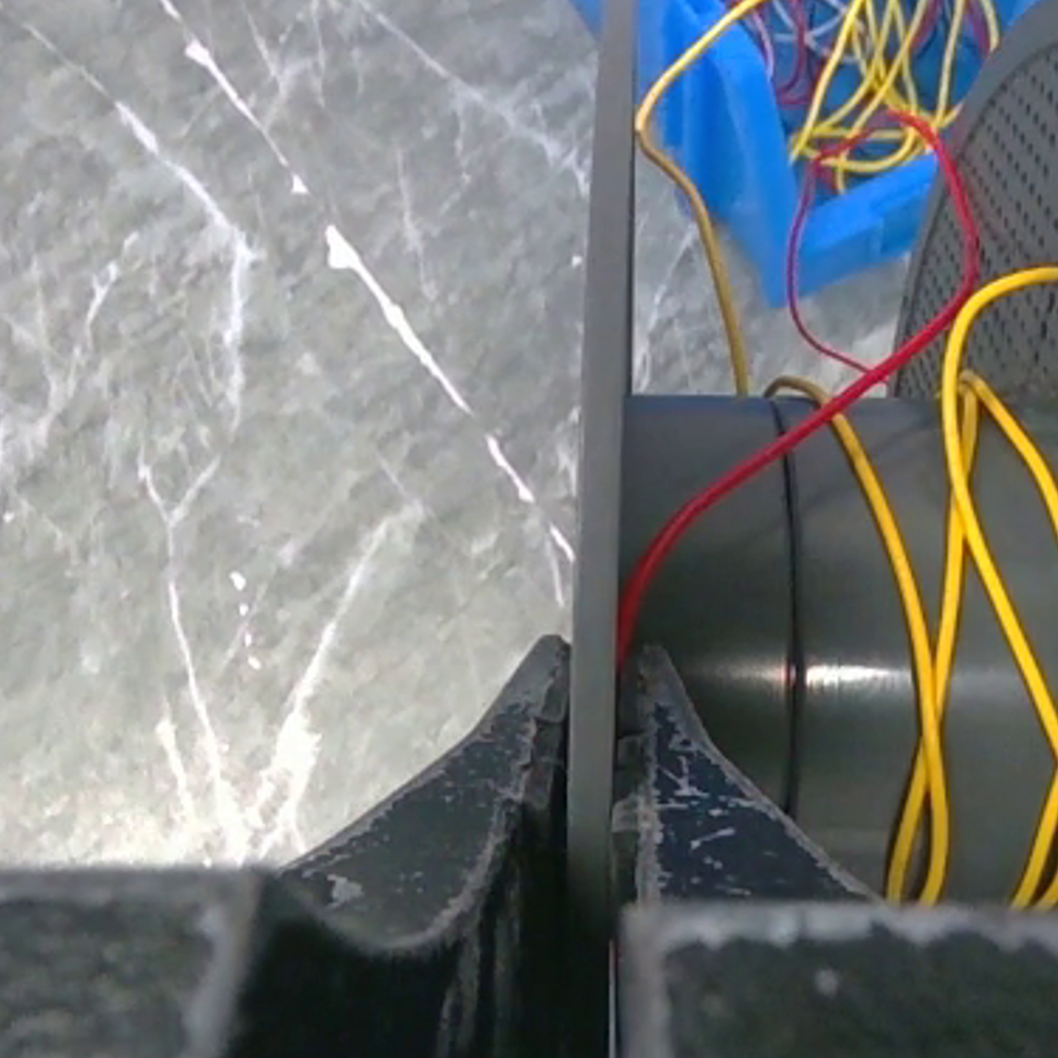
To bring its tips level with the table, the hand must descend 261 millimetres.
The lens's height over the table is 407 millimetres.
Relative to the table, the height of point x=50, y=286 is 0 millimetres.
